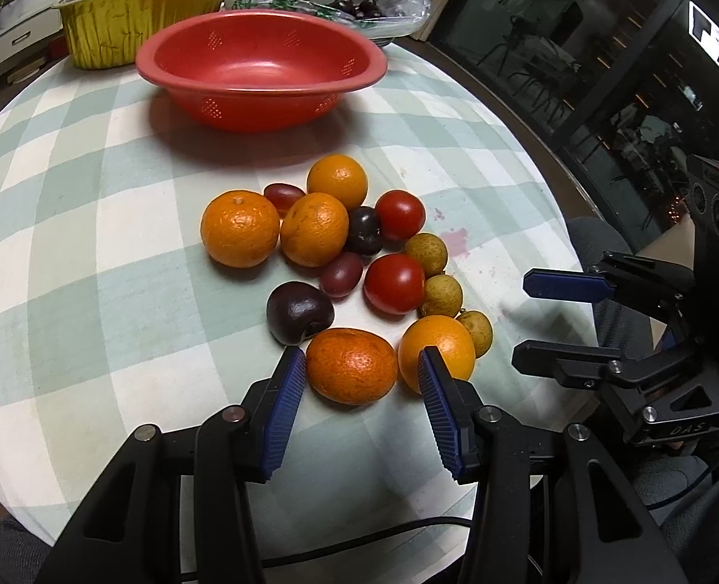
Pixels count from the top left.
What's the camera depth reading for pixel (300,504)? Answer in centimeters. ~11.2 cm
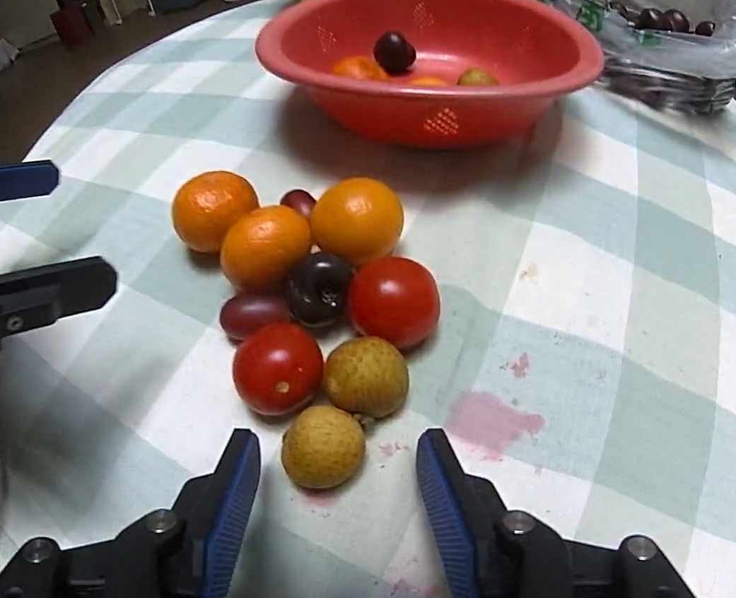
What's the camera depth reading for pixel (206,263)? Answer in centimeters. ~19.1 cm
